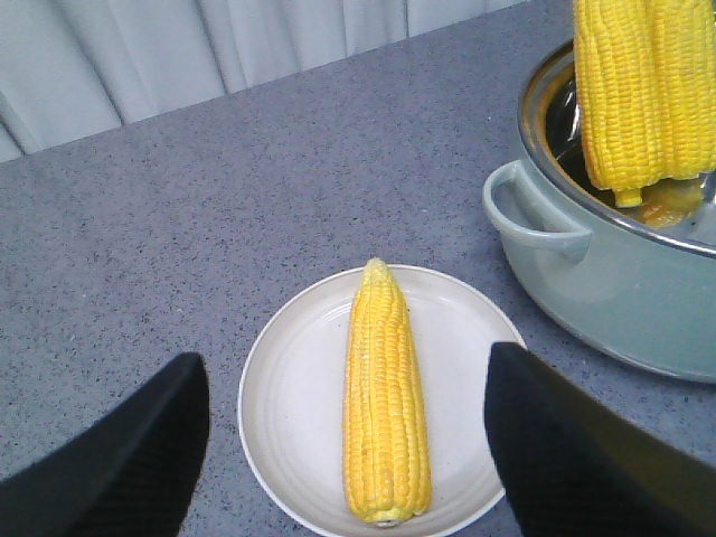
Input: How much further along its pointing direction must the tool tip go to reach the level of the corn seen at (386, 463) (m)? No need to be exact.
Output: 0.14 meters in the pointing direction.
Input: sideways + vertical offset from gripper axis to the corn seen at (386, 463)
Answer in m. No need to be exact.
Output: Aligning the claw with the corn seen at (386, 463) in the end effector's frame takes 0.03 meters to the right and 0.16 meters down.
